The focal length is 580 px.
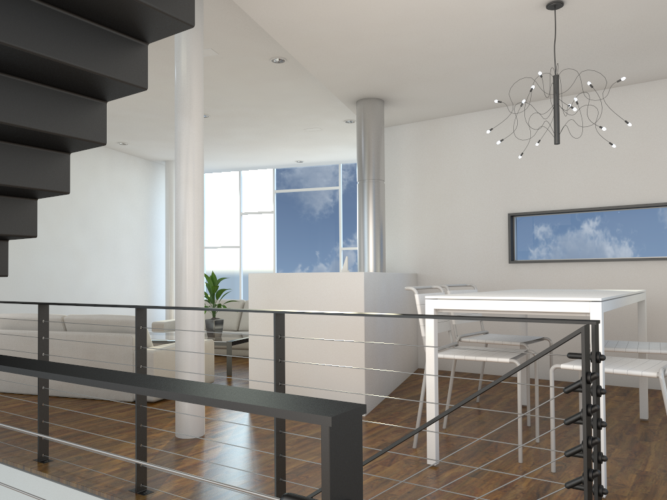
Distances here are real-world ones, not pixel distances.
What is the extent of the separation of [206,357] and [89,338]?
85 centimetres

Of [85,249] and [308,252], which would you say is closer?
[85,249]

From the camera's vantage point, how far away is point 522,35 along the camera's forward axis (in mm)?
3327

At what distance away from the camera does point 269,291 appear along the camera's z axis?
3574 millimetres

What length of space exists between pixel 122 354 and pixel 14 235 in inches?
62.7

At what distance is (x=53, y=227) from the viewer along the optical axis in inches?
242

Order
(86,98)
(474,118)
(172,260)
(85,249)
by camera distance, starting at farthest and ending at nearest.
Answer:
(172,260), (85,249), (474,118), (86,98)

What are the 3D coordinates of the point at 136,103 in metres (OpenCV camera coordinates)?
(-1.78, -1.46, 5.22)

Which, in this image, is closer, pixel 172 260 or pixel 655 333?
pixel 655 333

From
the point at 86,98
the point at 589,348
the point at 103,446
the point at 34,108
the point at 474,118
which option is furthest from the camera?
the point at 474,118

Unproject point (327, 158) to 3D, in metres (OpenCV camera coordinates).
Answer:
(-0.08, -1.42, 7.71)

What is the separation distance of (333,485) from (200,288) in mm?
2645

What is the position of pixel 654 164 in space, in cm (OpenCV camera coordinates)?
(229, -72, 412)

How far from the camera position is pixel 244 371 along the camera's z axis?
503cm

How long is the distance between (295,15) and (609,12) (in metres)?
1.66

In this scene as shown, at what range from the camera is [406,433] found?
2.99m

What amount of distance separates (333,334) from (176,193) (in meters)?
1.22

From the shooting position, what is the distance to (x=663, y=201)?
161 inches

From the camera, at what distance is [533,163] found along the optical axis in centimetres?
459

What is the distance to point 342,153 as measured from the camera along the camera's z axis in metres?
7.40

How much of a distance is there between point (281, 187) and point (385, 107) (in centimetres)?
386

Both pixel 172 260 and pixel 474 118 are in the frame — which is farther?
pixel 172 260

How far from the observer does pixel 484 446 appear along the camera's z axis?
276 centimetres
